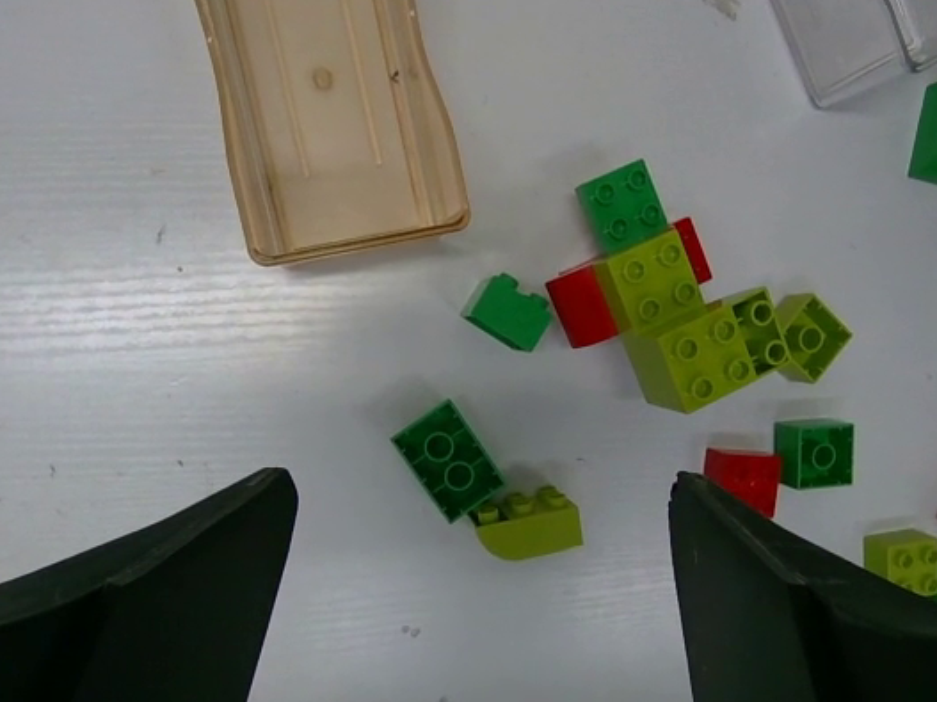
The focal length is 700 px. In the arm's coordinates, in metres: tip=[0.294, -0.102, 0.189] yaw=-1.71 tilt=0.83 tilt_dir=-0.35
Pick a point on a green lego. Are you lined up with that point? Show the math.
Green lego: pixel (438, 446)
Going straight down, the gripper lands at: (400, 417)
Gap right in the picture: about 0.015 m
Gap up in the picture: about -0.012 m
Picture right, in the arm's axes = (cos(yaw), sin(yaw)) = (cos(-1.71), sin(-1.71)) = (-0.139, -0.990)
Picture up, in the arm's axes = (-sin(yaw), cos(yaw)) = (0.990, -0.139)
Move = gap right * picture right + gap up * picture up = 0.015 * (-0.139, -0.990) + (-0.012) * (0.990, -0.139) = (-0.014, -0.013) m
Target = tip + move = (0.294, -0.102) + (-0.014, -0.013) = (0.280, -0.115) m
Distance to move = sqrt((-0.014)^2 + (-0.013)^2) = 0.019 m
Lined up (within 0.02 m)? 0.019 < 0.02, so yes
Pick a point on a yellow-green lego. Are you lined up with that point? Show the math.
Yellow-green lego: pixel (518, 528)
Going straight down, the gripper lands at: (400, 417)
Gap right in the picture: about 0.049 m
Gap up in the picture: about -0.048 m
Picture right, in the arm's axes = (cos(yaw), sin(yaw)) = (cos(-1.71), sin(-1.71)) = (-0.139, -0.990)
Picture up, in the arm's axes = (-sin(yaw), cos(yaw)) = (0.990, -0.139)
Move = gap right * picture right + gap up * picture up = 0.049 * (-0.139, -0.990) + (-0.048) * (0.990, -0.139) = (-0.054, -0.042) m
Target = tip + move = (0.294, -0.102) + (-0.054, -0.042) = (0.240, -0.144) m
Distance to move = sqrt((-0.054)^2 + (-0.042)^2) = 0.068 m
Lined up (within 0.02 m)? 0.068 >= 0.02, so no
